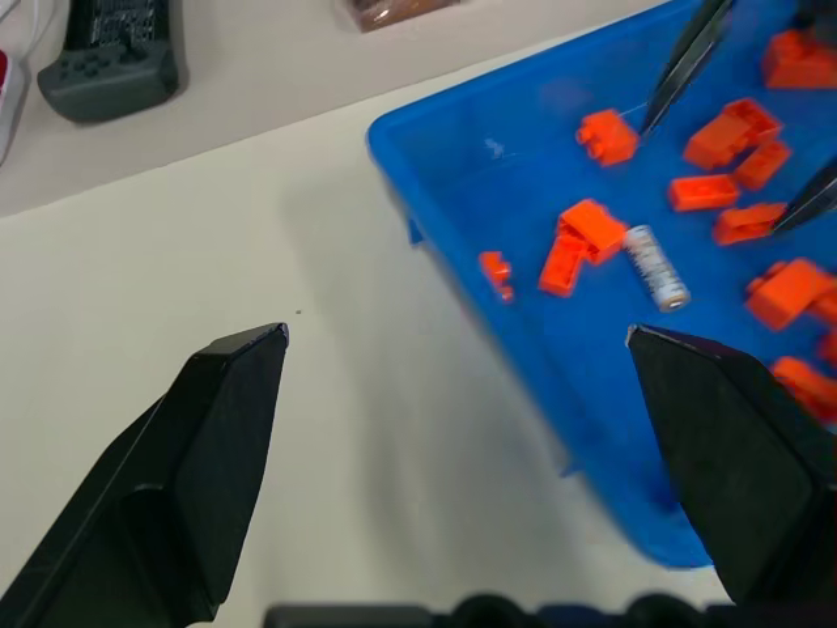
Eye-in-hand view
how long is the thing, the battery Best guess, 4.6 centimetres.
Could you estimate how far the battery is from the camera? Close to 23.7 centimetres.
